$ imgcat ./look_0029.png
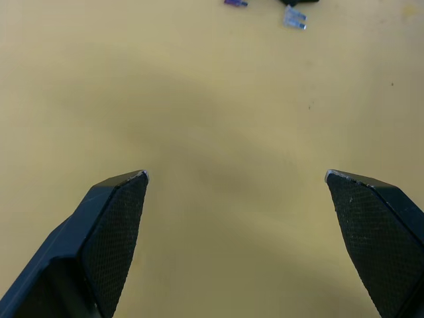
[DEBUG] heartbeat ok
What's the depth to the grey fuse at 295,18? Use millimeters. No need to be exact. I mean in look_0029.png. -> 205 mm.
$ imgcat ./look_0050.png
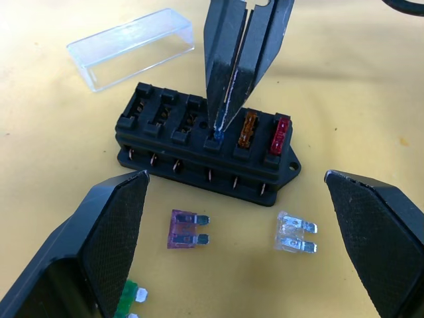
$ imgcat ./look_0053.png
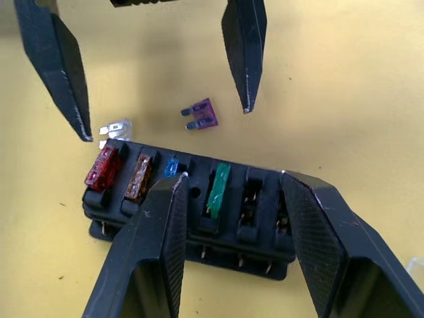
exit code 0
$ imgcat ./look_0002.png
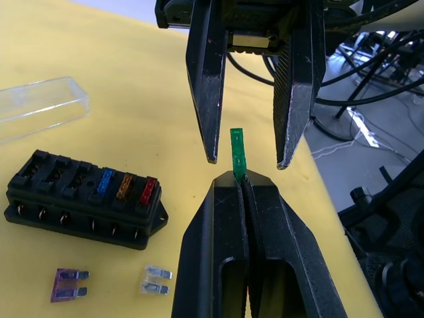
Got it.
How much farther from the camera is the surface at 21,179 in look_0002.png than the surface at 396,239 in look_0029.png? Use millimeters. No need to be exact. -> 100 mm.
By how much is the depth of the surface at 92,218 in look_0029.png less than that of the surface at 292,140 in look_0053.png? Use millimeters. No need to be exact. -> 90 mm.
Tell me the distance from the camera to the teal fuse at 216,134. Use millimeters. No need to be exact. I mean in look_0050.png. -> 133 mm.
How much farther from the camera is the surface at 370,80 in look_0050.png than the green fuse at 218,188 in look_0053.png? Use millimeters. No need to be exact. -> 86 mm.
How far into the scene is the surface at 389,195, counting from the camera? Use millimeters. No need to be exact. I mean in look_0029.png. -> 72 mm.
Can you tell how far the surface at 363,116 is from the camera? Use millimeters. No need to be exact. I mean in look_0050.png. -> 177 mm.
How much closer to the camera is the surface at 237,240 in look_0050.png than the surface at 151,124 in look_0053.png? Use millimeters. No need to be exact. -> 23 mm.
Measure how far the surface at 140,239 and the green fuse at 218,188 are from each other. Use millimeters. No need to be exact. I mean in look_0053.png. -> 53 mm.
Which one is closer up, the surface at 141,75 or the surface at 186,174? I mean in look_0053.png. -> The surface at 186,174.
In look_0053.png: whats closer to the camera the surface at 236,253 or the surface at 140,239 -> The surface at 140,239.
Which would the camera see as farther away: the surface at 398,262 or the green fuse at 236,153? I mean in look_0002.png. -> The surface at 398,262.
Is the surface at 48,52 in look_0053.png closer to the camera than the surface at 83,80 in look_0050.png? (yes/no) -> Yes.
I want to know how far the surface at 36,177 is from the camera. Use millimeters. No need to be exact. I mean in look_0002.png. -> 169 mm.
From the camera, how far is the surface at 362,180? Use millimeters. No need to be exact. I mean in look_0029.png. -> 84 mm.
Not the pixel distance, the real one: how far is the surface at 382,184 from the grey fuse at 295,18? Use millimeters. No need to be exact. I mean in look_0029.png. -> 175 mm.
